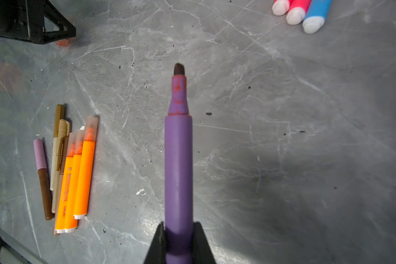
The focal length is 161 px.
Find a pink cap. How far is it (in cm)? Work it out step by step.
Pixel: (39, 154)
Edge pixels: (37, 138), (42, 168)
Size in the image = sqrt((42 - 37)^2 + (168 - 138)^2) = 30 px
Real size: about 5.5 cm
Distance = focal length * real size / size in the image = 161 * 5.5 / 30 = 29.5 cm
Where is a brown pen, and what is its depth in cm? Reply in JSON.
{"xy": [45, 190], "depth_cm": 25.4}
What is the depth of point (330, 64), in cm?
14.1
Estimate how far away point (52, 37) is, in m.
0.266
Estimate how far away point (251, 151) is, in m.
0.153
